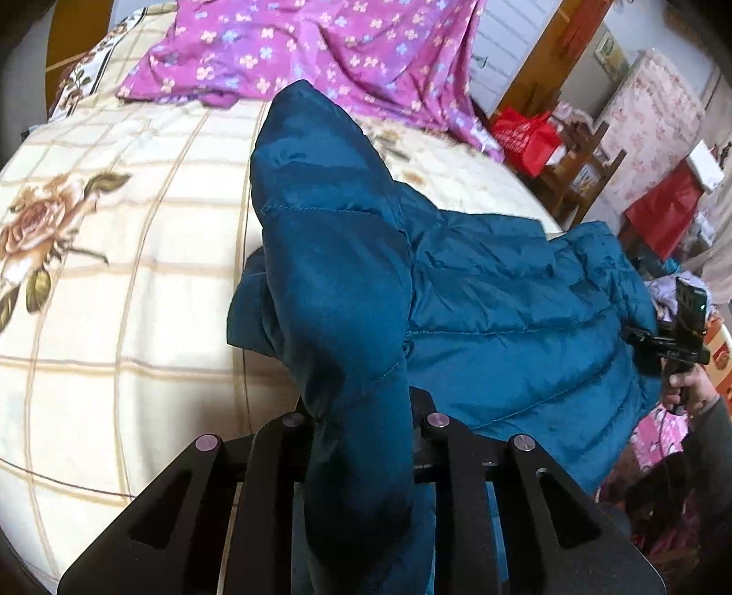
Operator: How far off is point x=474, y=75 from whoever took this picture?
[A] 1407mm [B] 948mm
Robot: [B] 948mm
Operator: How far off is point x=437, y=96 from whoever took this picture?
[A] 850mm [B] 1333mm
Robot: [A] 850mm
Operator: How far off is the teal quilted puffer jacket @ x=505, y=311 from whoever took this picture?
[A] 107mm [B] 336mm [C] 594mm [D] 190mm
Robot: [D] 190mm
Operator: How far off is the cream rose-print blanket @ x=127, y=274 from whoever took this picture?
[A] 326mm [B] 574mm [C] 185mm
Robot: [C] 185mm
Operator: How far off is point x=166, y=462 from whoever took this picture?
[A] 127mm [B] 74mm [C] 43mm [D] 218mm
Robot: [A] 127mm
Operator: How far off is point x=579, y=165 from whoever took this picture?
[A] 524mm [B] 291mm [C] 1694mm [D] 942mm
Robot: [D] 942mm
